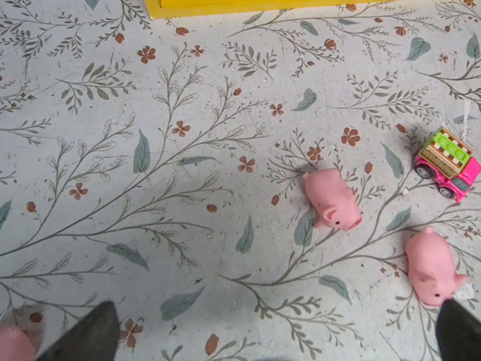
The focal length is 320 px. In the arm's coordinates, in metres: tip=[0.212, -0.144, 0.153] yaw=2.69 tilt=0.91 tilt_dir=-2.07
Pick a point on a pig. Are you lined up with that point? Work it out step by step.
Pig: at (432, 267)
Where the gripper would land if lowered vertically: (260, 308)
Offset right in the picture ≈ 0.117 m
Offset up in the picture ≈ 0.023 m
Picture right, in the arm's axes = (cos(yaw), sin(yaw)) = (cos(2.69), sin(2.69)) = (-0.900, 0.436)
Picture up, in the arm's axes = (-sin(yaw), cos(yaw)) = (-0.436, -0.900)
Move = offset right * picture right + offset up * picture up = 0.117 * (-0.900, 0.436) + 0.023 * (-0.436, -0.900) = (-0.115, 0.030) m
Goal = tip + move = (0.212, -0.144) + (-0.115, 0.030) = (0.097, -0.114) m
Distance to move = sqrt((-0.115)^2 + 0.030^2) = 0.119 m
Lined up (within 0.02 m)? 0.119 >= 0.02, so no
